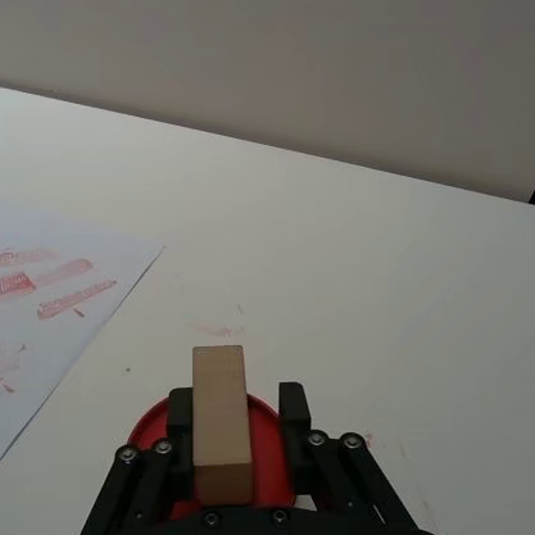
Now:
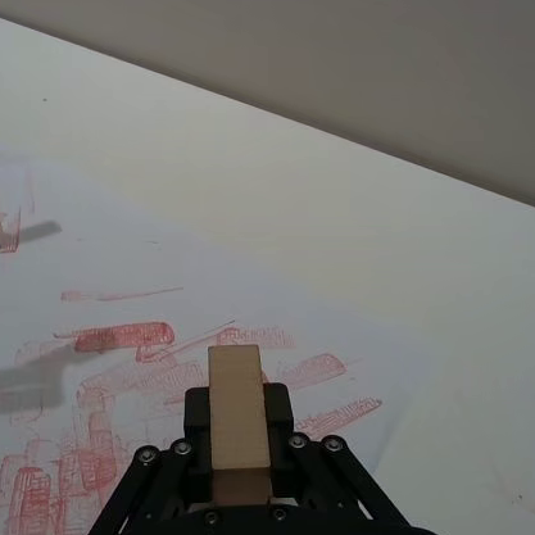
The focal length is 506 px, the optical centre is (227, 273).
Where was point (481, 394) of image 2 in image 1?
[196, 267]
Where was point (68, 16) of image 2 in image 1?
out of view
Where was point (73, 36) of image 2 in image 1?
out of view
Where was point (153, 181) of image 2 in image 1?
out of view
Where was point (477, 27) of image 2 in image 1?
[197, 9]
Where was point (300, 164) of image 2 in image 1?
[83, 134]
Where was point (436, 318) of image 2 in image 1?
[172, 224]
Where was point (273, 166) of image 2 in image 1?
[60, 138]
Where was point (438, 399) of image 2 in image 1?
[161, 275]
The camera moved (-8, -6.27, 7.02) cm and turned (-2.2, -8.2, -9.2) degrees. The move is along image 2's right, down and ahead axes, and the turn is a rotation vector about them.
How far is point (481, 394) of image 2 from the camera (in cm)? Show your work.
In image 1: (196, 267)
Lens distortion: small
Corrected for the turn = (196, 267) rotated by (2.2, 8.2, 9.2) degrees = (271, 249)
Shift in x = 271 - 481 = -210 px
Pixels from centre = 271 - 227 = 44 px
Depth = (focal length * move right - pixels from centre * move ahead) / shift = (506 * (-8) - 44 * 7.02) / (-210) = (-4048 - 308.88) / (-210) = -4356.88 / (-210) = 20.7 cm
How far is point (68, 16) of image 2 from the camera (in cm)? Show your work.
In image 1: out of view, so can't triangulate
Depth ≈ 43.5 cm
